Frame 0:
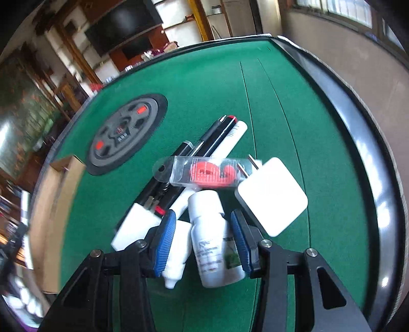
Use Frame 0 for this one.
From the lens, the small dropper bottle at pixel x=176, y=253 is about 12 cm away.
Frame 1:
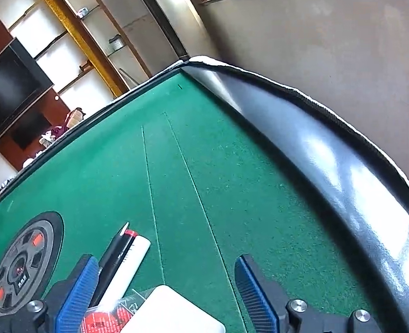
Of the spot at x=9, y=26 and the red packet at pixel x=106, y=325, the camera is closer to the red packet at pixel x=106, y=325.
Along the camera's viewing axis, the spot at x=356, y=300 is 10 cm out.
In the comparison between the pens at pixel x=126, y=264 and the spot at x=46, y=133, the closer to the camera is the pens at pixel x=126, y=264.
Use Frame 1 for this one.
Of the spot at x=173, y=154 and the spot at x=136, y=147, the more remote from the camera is the spot at x=136, y=147.
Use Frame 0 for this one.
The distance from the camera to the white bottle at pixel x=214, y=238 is 11 cm.
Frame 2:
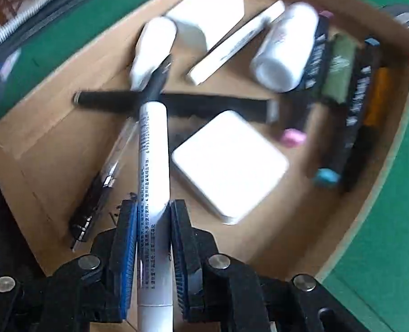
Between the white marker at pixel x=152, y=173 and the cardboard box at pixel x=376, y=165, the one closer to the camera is the white marker.
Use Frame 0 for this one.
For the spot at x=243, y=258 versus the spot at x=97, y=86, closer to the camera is the spot at x=243, y=258.
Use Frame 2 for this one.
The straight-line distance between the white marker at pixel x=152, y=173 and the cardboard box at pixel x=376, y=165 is 13 cm.
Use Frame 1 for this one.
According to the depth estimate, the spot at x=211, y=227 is 19 cm from the camera.
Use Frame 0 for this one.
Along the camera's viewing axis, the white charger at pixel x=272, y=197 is 11 cm out.
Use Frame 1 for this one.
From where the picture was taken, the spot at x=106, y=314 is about 14 cm away.
